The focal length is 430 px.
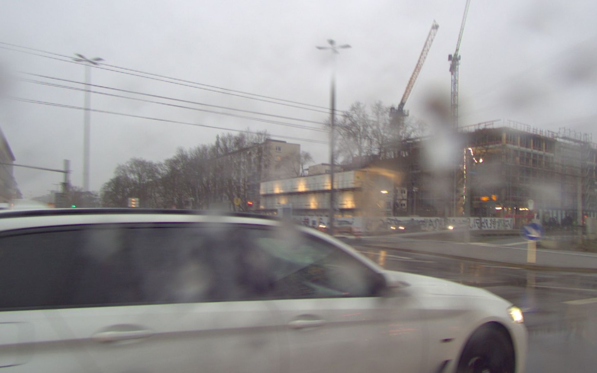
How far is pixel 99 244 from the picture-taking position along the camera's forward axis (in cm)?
215

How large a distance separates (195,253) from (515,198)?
14189 mm

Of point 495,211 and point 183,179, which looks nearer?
point 495,211

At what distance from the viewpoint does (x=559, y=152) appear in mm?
13457

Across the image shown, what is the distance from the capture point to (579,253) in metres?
13.1

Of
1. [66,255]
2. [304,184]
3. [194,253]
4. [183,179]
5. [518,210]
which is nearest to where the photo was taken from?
[66,255]

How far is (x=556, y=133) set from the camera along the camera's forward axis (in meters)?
13.6

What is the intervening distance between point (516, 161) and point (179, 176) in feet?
147

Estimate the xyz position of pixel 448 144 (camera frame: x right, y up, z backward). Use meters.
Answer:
(25.26, 6.78, -72.36)

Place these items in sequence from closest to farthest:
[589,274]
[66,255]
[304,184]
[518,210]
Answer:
[66,255] → [589,274] → [518,210] → [304,184]

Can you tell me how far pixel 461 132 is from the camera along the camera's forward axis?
72701mm

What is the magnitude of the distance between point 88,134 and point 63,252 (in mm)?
36800

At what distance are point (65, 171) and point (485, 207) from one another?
37929 mm

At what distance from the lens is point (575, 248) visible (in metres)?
13.2

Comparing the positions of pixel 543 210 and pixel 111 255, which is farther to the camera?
pixel 543 210

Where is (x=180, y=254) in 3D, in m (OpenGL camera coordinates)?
(-0.64, -0.36, -2.31)

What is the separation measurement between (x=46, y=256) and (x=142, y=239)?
0.45 metres

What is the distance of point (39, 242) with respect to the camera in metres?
2.00

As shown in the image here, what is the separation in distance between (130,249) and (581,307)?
1451 centimetres

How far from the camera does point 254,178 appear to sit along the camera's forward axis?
4699 centimetres

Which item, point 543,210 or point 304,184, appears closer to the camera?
point 543,210

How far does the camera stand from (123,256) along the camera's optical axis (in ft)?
7.39

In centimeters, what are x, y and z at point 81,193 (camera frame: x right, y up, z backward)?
(-1784, -56, -3494)
